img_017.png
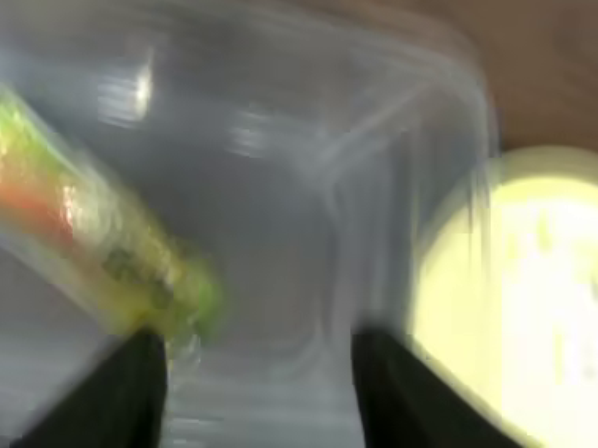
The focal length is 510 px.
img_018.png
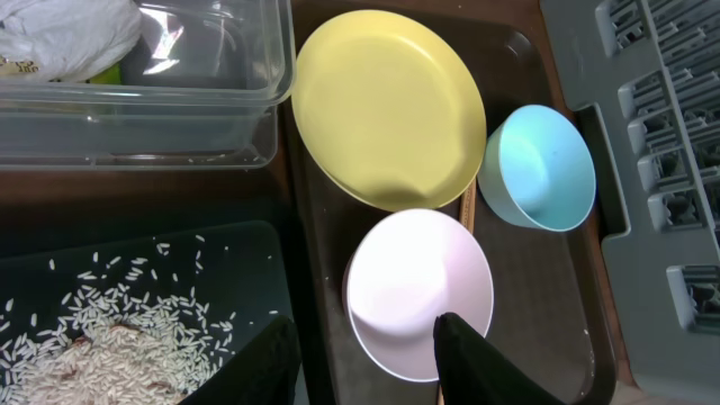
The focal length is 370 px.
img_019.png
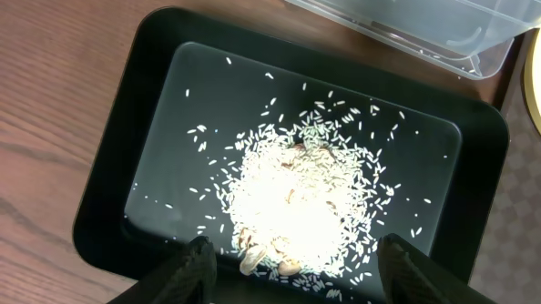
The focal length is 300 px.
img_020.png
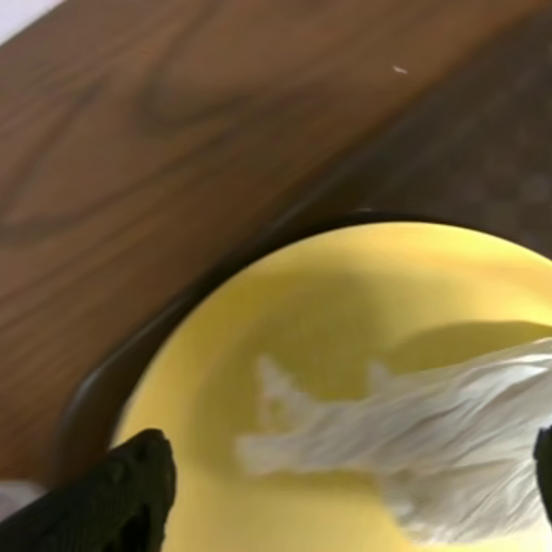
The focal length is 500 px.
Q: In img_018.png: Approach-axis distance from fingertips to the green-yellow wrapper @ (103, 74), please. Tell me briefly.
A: About 18.3 cm.
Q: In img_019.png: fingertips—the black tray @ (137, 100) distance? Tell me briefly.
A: Roughly 18.1 cm.
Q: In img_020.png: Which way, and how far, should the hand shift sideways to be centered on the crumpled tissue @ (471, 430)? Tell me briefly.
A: Approximately 3.5 cm right.
